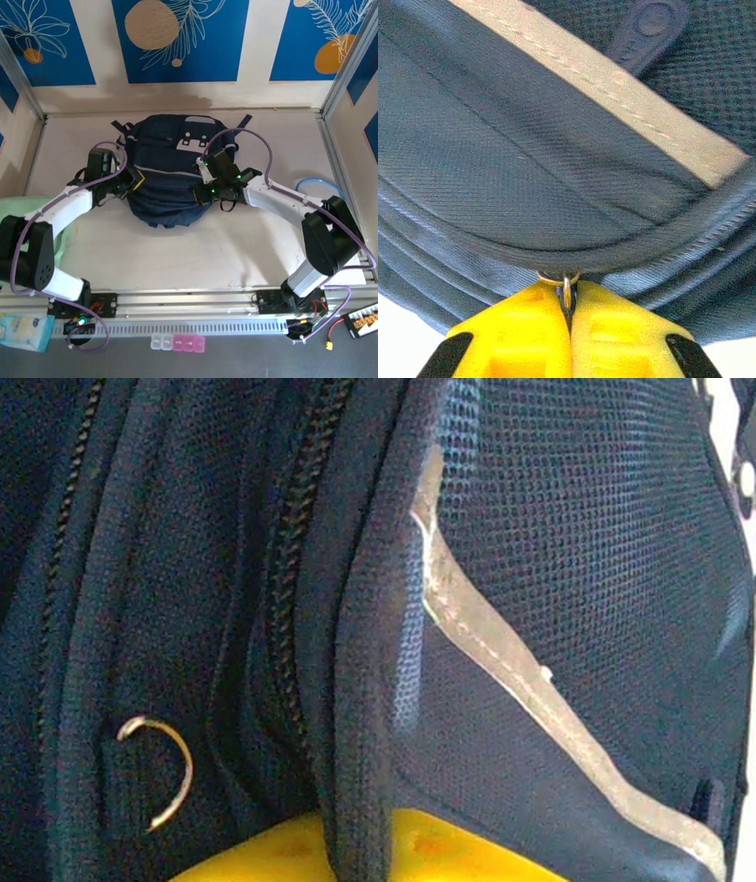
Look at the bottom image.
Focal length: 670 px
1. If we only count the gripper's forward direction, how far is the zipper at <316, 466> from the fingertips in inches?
0.4 inches
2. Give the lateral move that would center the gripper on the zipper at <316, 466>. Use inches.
Left: 0.3 inches
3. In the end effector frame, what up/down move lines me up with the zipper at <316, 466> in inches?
Up: 2.0 inches
